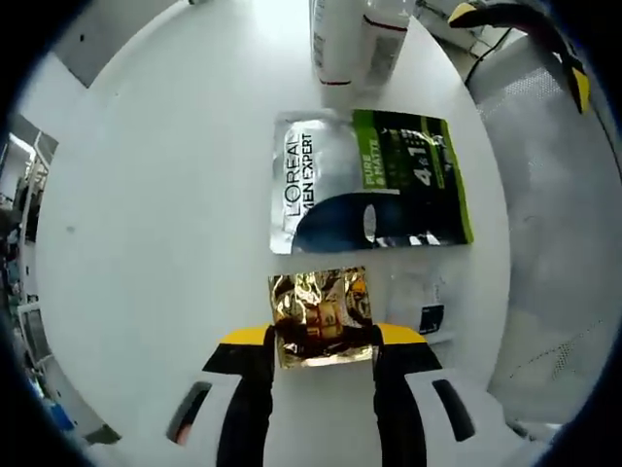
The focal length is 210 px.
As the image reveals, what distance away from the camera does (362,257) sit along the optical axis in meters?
0.137

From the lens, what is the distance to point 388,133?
0.481 feet

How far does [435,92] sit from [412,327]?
0.774ft

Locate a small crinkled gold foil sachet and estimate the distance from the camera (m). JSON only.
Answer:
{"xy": [321, 313], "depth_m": 0.116}

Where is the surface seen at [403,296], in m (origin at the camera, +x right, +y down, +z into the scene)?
(0.063, 0.045, 0.133)

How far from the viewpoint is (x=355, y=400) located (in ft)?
0.398

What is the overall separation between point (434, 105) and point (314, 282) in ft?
0.680

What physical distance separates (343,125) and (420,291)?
0.462 ft

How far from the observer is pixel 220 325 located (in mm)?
132

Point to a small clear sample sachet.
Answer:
[422, 306]

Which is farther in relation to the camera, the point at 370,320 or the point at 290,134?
the point at 290,134

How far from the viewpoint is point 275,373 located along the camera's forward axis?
0.126 meters

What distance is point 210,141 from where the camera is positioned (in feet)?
0.502

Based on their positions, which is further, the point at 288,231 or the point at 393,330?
the point at 288,231

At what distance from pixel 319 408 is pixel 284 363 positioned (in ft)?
0.195

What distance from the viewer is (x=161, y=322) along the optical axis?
13.1cm

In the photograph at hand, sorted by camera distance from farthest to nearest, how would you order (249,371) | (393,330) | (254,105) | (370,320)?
1. (254,105)
2. (370,320)
3. (393,330)
4. (249,371)

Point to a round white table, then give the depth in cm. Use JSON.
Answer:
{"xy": [146, 195], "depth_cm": 14.8}

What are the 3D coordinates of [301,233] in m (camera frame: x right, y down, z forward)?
(-0.009, 0.000, 0.137)

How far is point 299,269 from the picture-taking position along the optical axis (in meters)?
0.137
